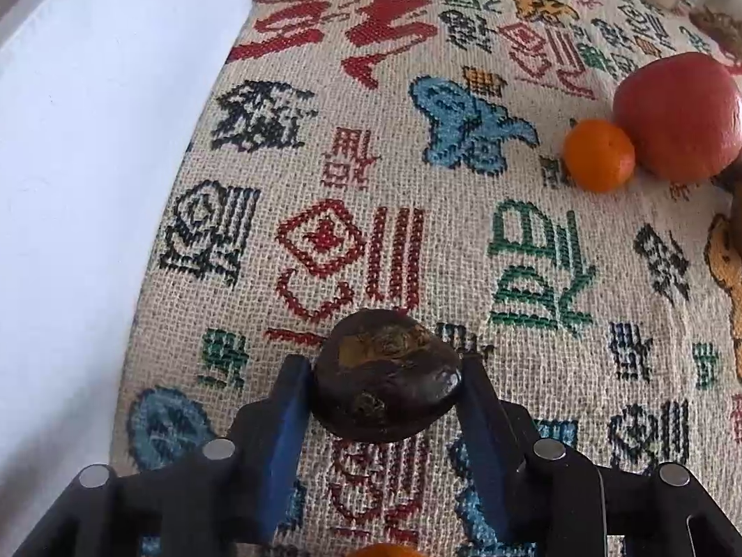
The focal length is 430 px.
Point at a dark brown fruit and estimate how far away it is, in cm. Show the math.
Location: (387, 375)
Endpoints: (316, 363), (456, 391)
Apparent size = sqrt((456 - 316)**2 + (391 - 363)**2) = 143 px
Actual size ~ 3.7 cm
Depth = focal length * actual size / apparent size = 430 * 3.7 / 143 = 11.1 cm
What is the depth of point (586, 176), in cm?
16.5
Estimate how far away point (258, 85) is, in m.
0.187
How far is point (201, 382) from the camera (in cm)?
12.6
